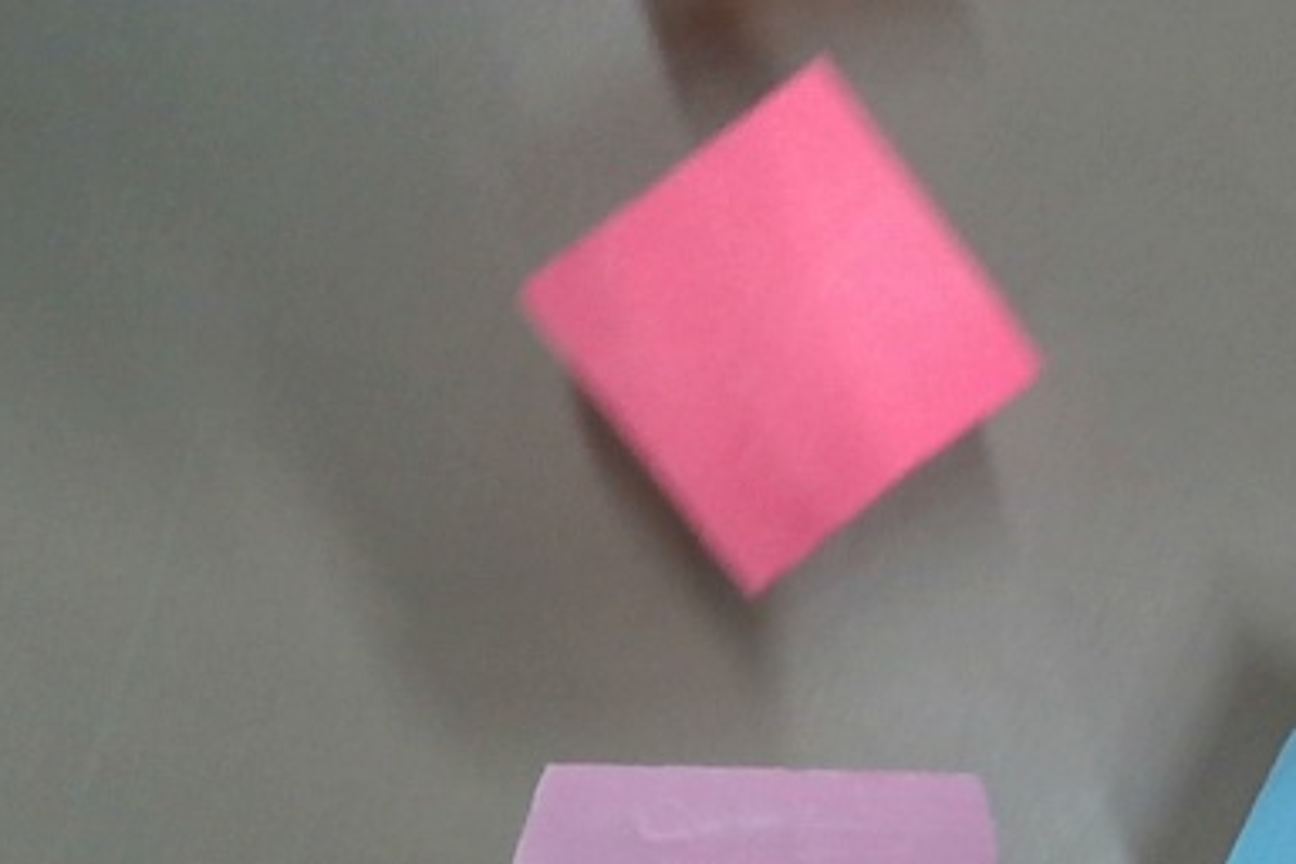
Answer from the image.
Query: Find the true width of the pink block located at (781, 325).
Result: 60 millimetres
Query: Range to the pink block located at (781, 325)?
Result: 207 millimetres
